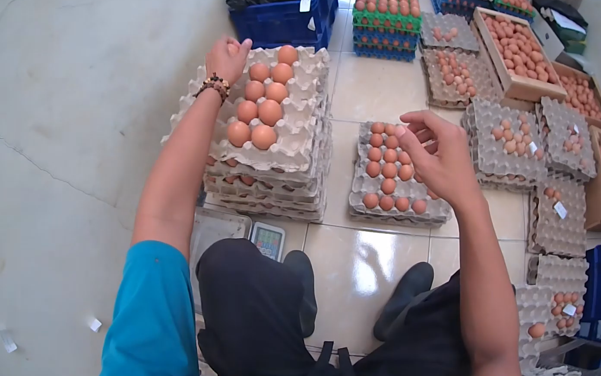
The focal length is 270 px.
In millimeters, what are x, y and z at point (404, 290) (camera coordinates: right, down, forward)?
(287, 297, 676)

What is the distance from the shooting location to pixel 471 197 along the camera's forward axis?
0.854ft

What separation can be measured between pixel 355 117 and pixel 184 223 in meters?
0.838

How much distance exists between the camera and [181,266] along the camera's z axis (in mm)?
244

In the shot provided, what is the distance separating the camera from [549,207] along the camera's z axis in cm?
64.6

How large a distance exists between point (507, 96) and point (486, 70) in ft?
0.603

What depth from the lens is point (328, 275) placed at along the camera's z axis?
794 millimetres

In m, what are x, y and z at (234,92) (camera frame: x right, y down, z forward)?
(-0.140, -0.195, 0.516)

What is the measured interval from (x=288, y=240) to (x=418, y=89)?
0.804 meters

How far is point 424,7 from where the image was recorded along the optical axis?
1.240 m

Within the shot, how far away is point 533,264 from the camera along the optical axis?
2.079 feet

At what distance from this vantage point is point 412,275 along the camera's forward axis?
710mm

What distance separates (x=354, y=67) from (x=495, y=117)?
0.642 metres

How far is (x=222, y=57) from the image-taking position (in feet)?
1.354

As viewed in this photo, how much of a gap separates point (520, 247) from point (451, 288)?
657 millimetres

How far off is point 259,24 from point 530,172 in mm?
1100

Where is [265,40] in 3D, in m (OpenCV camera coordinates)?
(-0.143, -0.561, 0.905)

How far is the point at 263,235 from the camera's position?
31.66 inches
